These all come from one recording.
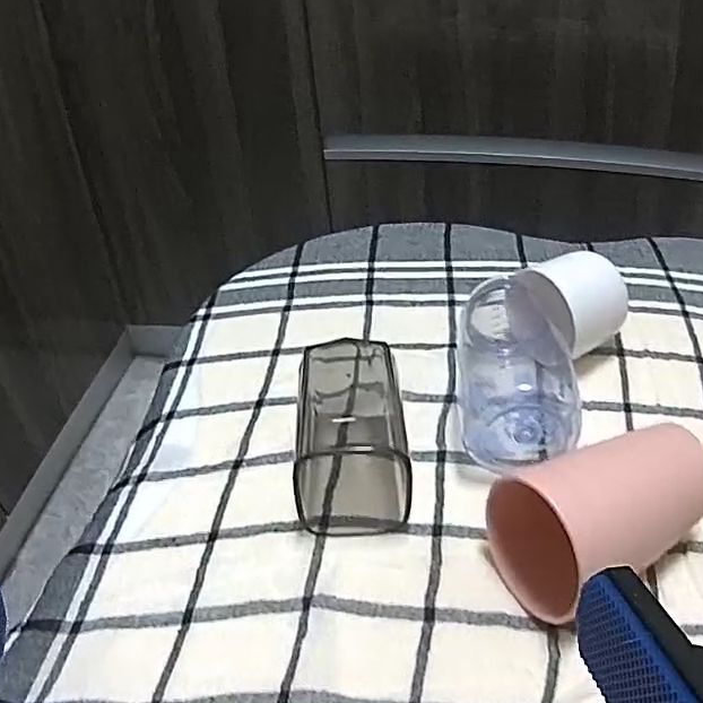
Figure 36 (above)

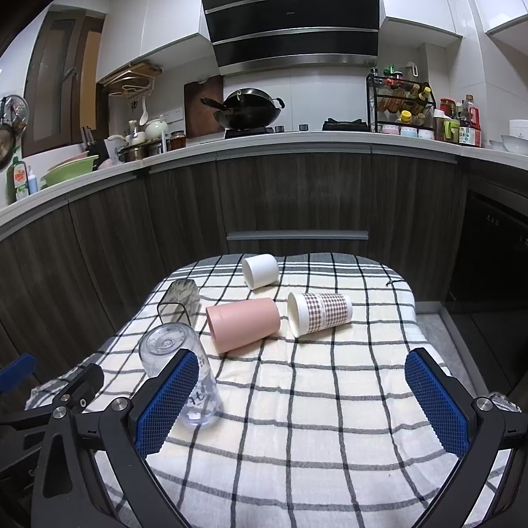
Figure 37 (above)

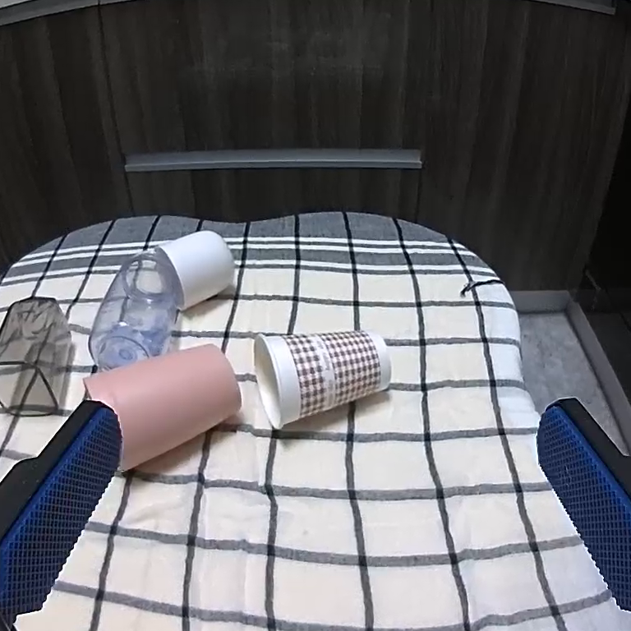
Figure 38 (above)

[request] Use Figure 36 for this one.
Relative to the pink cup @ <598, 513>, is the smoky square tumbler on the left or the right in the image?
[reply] left
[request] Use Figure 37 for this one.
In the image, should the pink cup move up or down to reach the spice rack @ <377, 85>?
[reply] up
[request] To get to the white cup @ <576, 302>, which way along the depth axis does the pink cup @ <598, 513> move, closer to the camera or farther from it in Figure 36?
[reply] farther
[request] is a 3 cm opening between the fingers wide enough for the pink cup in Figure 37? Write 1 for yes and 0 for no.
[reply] 0
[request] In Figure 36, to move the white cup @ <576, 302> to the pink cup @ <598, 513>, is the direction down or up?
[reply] down
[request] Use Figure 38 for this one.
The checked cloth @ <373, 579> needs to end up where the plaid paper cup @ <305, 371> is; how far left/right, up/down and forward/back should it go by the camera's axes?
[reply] left: 4 cm, then up: 12 cm, then forward: 8 cm
